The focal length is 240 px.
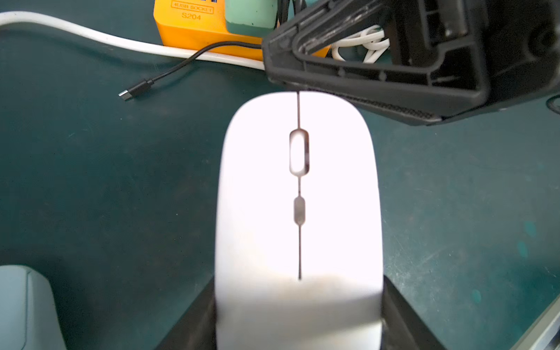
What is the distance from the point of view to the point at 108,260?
0.180 meters

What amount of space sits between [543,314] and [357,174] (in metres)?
0.328

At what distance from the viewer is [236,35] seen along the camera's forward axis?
0.659ft

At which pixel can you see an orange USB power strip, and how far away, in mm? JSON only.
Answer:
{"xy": [190, 21], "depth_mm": 194}

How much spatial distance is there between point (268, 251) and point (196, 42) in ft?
0.649

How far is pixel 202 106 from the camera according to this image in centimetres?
21.3

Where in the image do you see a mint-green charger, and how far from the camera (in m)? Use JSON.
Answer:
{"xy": [250, 3], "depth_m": 0.172}

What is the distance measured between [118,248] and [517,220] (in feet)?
1.307

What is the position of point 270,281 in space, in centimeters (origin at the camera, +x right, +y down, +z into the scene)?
(-0.3, 3.1, 7.8)

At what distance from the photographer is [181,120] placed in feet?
0.680

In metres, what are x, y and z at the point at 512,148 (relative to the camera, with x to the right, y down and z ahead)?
(0.298, -0.032, 0.276)

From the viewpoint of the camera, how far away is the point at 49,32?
0.655 feet

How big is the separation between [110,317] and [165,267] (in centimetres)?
4.1

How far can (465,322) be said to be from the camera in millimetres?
221

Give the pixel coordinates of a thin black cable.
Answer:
(182, 65)

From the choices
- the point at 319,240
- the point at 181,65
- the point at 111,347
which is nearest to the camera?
the point at 319,240

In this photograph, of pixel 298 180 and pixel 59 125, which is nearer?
pixel 298 180

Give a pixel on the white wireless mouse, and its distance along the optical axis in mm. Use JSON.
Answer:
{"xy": [297, 206], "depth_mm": 79}

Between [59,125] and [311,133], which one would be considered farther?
[59,125]

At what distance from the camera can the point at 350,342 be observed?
0.256 ft

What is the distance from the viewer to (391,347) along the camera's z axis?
7.5cm
